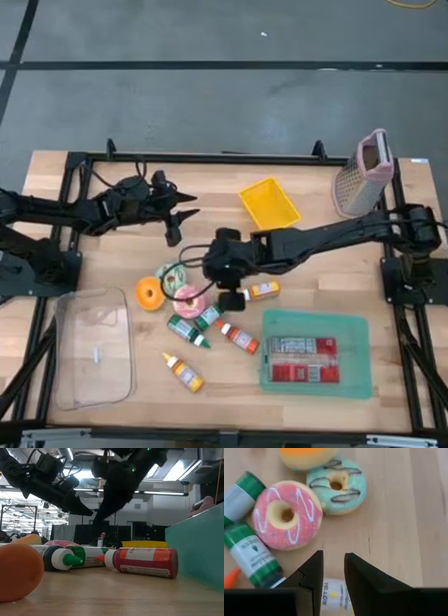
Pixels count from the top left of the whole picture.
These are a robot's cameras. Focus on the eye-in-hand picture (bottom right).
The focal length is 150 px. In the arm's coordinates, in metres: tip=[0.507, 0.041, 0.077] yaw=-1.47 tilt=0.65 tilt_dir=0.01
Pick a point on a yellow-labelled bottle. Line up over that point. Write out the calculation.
Yellow-labelled bottle: pixel (332, 591)
Going straight down, the gripper lands at: (324, 565)
Offset right in the image ≈ 0.005 m
Offset up in the image ≈ -0.028 m
Image right, in the arm's axes = (cos(yaw), sin(yaw)) = (cos(-1.47), sin(-1.47)) = (0.101, -0.995)
Image up, in the arm's axes = (-sin(yaw), cos(yaw)) = (0.995, 0.101)
Move = offset right * image right + offset up * image up = 0.005 * (0.101, -0.995) + (-0.028) * (0.995, 0.101) = (-0.027, -0.008) m
Goal = tip + move = (0.507, 0.041) + (-0.027, -0.008) = (0.480, 0.033) m
Distance to move = sqrt((-0.027)^2 + (-0.008)^2) = 0.028 m
Lined up before moving (within 0.02 m)? 0.028 >= 0.02, so no
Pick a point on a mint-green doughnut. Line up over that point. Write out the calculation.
Mint-green doughnut: pixel (336, 486)
Going straight down, the gripper lands at: (324, 565)
Offset right in the image ≈ 0.016 m
Offset up in the image ≈ 0.108 m
Image right, in the arm's axes = (cos(yaw), sin(yaw)) = (cos(-1.47), sin(-1.47)) = (0.101, -0.995)
Image up, in the arm's axes = (-sin(yaw), cos(yaw)) = (0.995, 0.101)
Move = offset right * image right + offset up * image up = 0.016 * (0.101, -0.995) + 0.108 * (0.995, 0.101) = (0.109, -0.005) m
Goal = tip + move = (0.507, 0.041) + (0.109, -0.005) = (0.616, 0.036) m
Distance to move = sqrt(0.109^2 + (-0.005)^2) = 0.109 m
Lined up before moving (within 0.02 m)? 0.109 >= 0.02, so no
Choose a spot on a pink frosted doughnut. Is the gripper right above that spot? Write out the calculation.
Pink frosted doughnut: pixel (287, 514)
Going straight down, the gripper lands at: (324, 565)
Offset right in the image ≈ -0.047 m
Offset up in the image ≈ 0.058 m
Image right, in the arm's axes = (cos(yaw), sin(yaw)) = (cos(-1.47), sin(-1.47)) = (0.101, -0.995)
Image up, in the arm's axes = (-sin(yaw), cos(yaw)) = (0.995, 0.101)
Move = offset right * image right + offset up * image up = -0.047 * (0.101, -0.995) + 0.058 * (0.995, 0.101) = (0.053, 0.053) m
Goal = tip + move = (0.507, 0.041) + (0.053, 0.053) = (0.560, 0.094) m
Distance to move = sqrt(0.053^2 + 0.053^2) = 0.075 m
Lined up (within 0.02 m)? 0.075 >= 0.02, so no
